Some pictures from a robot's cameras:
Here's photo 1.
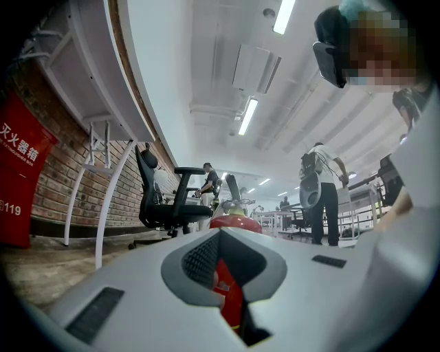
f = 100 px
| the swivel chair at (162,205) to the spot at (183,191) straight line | 18 cm |
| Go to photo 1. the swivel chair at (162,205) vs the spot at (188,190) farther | the spot at (188,190) |
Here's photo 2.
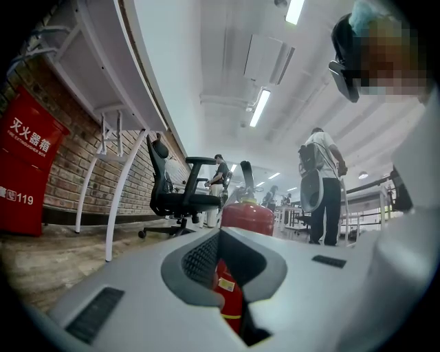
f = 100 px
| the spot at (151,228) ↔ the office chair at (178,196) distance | 42 cm |
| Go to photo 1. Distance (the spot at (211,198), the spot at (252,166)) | 242 cm |
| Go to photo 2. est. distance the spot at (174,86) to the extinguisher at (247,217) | 165 cm |
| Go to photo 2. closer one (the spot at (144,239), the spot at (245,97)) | the spot at (144,239) |
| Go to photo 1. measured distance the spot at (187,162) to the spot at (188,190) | 181 cm |
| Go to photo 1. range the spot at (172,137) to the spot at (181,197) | 137 cm |
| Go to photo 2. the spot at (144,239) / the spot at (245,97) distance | 317 cm |
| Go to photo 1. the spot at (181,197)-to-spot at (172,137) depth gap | 96 cm |
